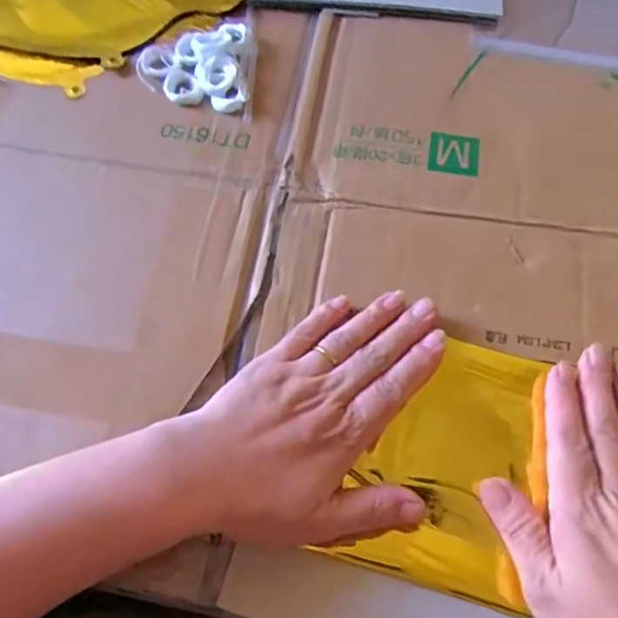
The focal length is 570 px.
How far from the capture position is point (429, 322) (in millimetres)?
321

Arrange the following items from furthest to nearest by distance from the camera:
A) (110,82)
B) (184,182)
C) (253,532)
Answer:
(110,82)
(184,182)
(253,532)

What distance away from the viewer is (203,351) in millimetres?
331

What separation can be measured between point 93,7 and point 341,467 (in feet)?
1.359

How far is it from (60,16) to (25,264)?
245 mm

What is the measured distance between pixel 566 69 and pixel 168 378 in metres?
0.362

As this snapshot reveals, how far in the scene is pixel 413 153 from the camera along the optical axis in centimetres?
38.7

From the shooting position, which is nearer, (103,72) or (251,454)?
(251,454)

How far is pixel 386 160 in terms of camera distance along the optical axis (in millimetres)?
385

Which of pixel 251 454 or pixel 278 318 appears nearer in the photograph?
pixel 251 454

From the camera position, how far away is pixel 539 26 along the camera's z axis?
0.457m

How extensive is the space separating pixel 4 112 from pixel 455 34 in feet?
1.130

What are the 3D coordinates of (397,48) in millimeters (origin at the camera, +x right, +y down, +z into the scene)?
(67, -199, 432)

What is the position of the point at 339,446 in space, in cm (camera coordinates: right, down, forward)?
(1.5, 6.8, 28.0)

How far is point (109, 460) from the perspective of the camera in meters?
0.250

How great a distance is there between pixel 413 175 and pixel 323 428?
7.45 inches

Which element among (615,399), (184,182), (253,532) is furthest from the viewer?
(184,182)

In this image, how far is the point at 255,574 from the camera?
288 millimetres

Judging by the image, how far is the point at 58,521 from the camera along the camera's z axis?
234mm

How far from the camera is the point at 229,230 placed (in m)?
0.367

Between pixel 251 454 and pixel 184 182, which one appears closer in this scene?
pixel 251 454

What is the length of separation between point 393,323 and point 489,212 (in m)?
0.106

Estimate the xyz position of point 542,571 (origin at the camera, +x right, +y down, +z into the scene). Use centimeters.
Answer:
(10.5, 11.8, 25.4)
